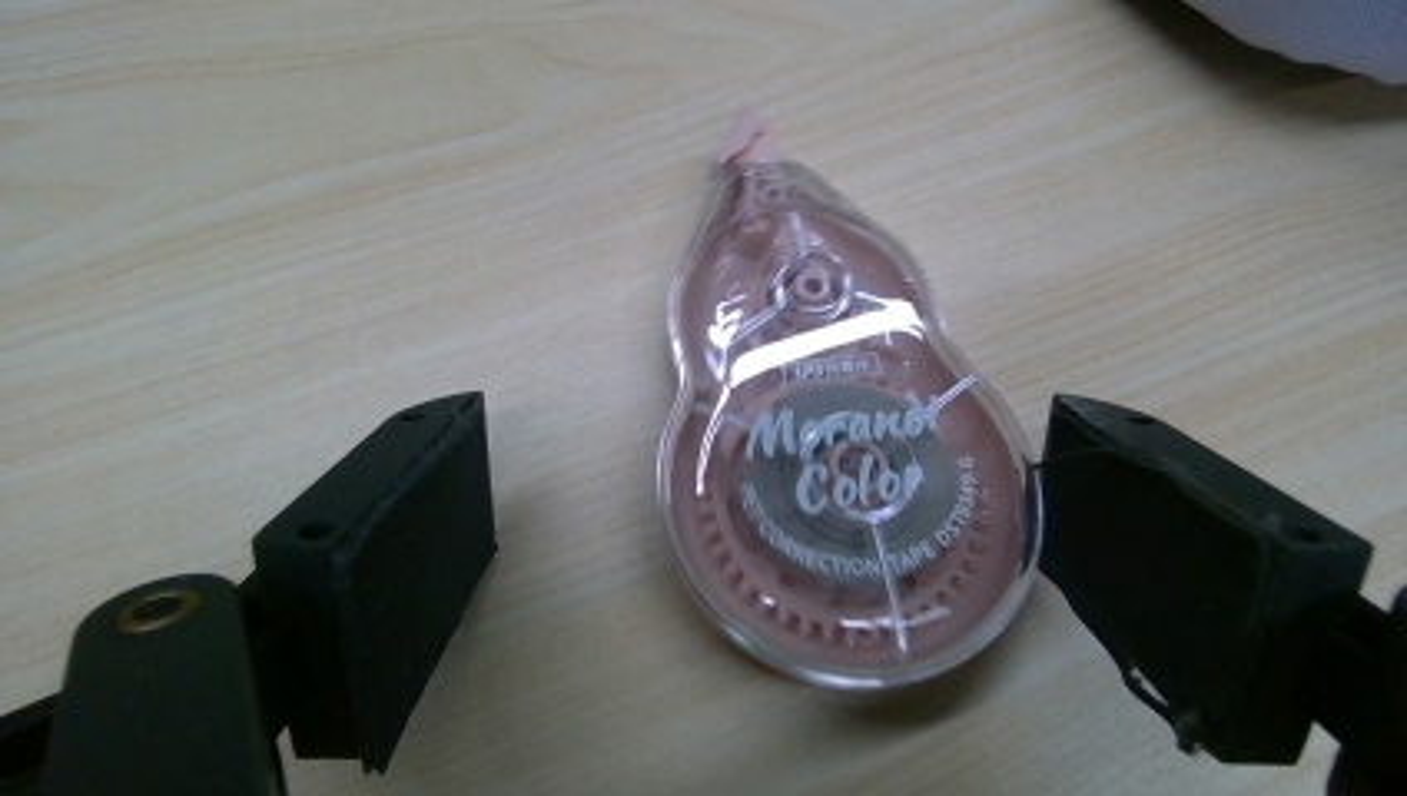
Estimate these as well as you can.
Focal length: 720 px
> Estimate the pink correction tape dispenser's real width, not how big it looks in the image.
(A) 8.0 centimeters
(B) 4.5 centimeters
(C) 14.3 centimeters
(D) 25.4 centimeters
(B) 4.5 centimeters
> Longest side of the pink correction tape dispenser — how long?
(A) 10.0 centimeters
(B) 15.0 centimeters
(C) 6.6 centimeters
(C) 6.6 centimeters
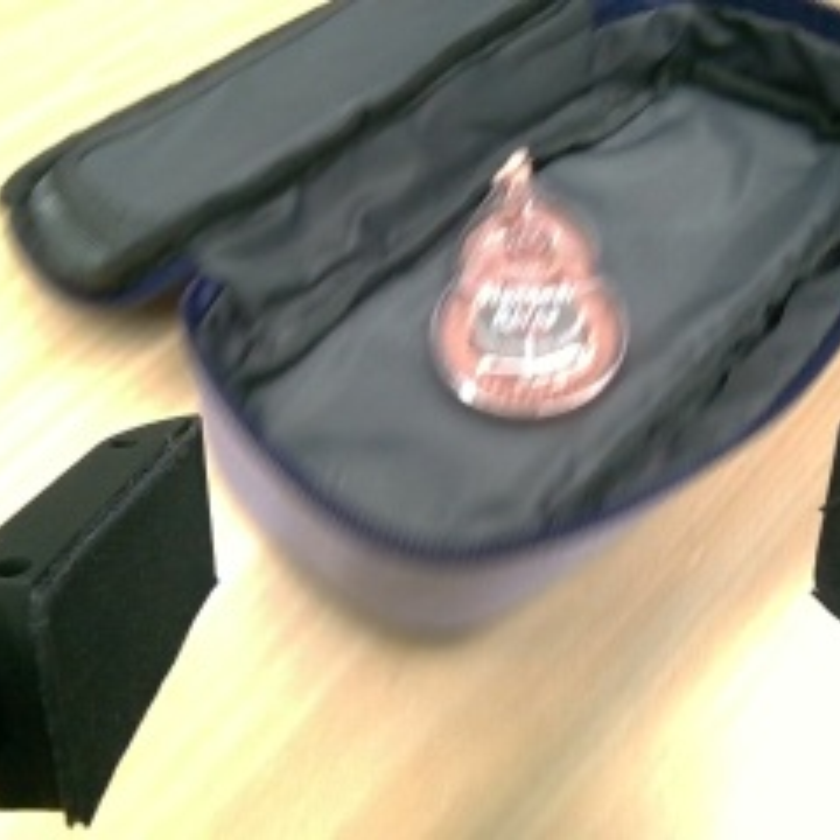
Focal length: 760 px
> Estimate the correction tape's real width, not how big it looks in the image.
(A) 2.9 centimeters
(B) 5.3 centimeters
(B) 5.3 centimeters
